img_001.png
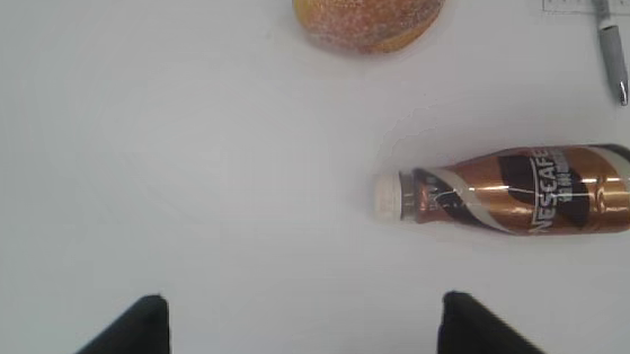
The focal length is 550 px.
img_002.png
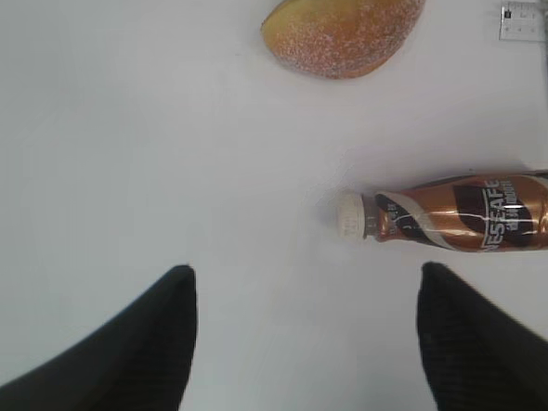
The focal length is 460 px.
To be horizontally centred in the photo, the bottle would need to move left.
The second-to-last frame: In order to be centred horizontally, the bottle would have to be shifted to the left.
